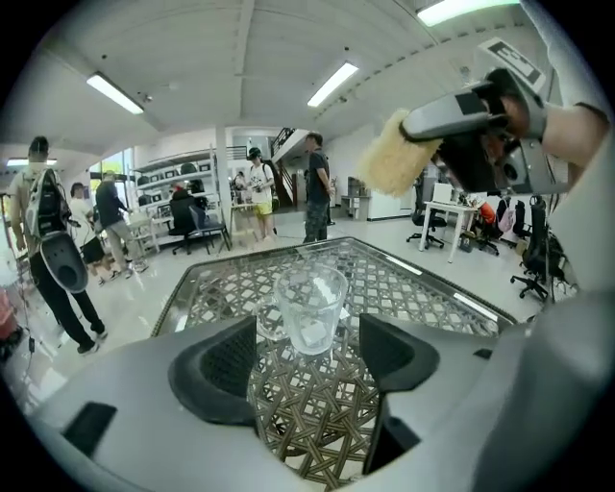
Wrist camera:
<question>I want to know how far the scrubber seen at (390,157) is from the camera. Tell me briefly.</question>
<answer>About 10 cm.</answer>
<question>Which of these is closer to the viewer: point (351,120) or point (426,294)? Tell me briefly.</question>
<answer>Going with point (426,294).</answer>
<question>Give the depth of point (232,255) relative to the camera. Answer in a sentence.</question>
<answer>It's roughly 200 cm from the lens.</answer>
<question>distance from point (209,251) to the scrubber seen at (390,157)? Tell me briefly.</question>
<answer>~267 cm</answer>
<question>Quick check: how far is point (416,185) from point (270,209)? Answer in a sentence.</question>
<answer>It comes to 253 cm.</answer>
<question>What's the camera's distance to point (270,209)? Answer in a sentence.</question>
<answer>Its depth is about 241 cm.</answer>
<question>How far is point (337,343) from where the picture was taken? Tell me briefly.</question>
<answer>19 cm, roughly.</answer>
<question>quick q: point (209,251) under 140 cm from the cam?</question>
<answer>No</answer>
